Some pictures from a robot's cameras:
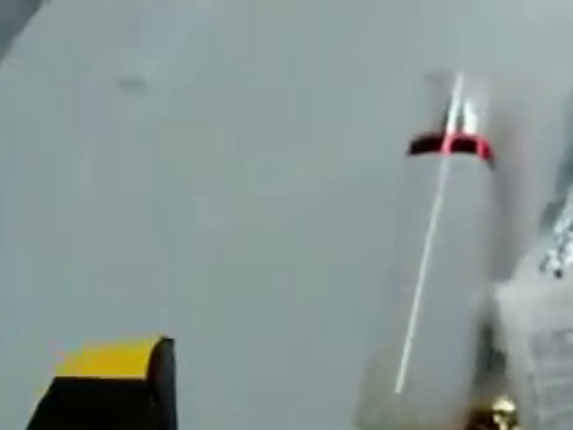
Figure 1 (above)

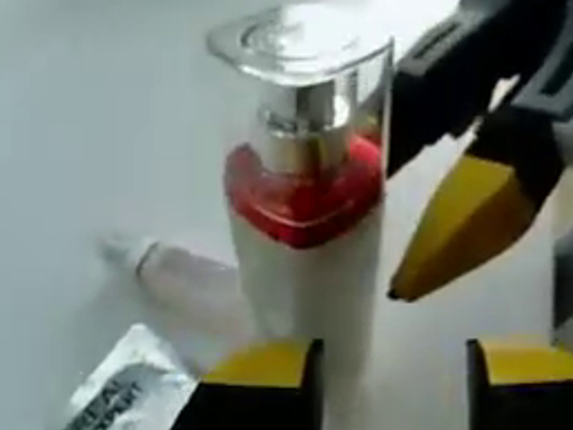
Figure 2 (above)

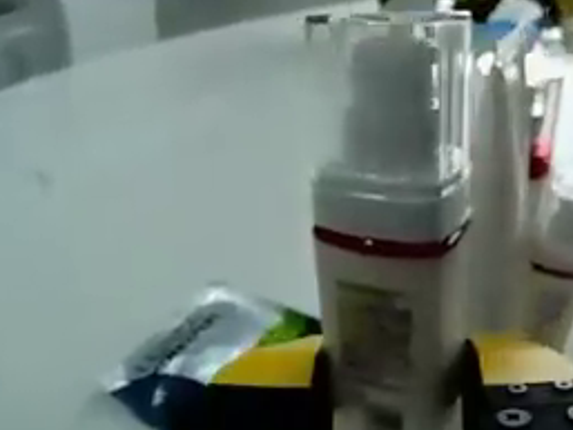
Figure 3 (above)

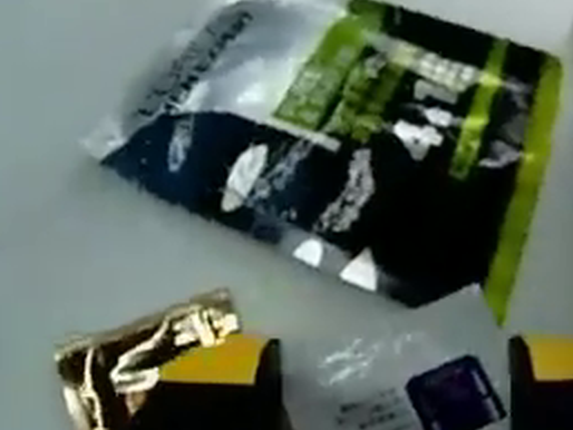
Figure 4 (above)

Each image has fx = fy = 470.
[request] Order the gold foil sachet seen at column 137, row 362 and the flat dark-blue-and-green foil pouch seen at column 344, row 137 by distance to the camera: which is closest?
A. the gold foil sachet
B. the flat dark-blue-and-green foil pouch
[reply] A
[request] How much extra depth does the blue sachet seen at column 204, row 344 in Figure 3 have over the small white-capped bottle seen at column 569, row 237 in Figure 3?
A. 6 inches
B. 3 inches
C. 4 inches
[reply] C
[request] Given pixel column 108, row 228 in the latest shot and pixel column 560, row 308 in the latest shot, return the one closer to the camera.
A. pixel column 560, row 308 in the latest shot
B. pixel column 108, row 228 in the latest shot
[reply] A
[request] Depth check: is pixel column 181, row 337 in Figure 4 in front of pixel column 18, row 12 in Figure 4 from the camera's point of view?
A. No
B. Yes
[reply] B
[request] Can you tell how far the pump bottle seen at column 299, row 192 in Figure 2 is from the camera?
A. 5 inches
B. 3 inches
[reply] A
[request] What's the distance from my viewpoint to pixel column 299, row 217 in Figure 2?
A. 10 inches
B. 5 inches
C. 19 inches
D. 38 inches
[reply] B
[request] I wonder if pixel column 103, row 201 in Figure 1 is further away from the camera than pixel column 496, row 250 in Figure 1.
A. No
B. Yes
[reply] B
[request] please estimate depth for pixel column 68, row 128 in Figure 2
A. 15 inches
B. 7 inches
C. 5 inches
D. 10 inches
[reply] A
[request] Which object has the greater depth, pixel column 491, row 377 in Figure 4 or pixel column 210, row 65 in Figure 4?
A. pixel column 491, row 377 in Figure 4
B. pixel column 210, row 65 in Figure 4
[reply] B
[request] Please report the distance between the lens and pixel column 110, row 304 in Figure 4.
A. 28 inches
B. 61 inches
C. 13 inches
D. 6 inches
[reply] D
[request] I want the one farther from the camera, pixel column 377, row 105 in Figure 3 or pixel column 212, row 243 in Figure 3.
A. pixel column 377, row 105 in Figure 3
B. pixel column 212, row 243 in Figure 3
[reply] B
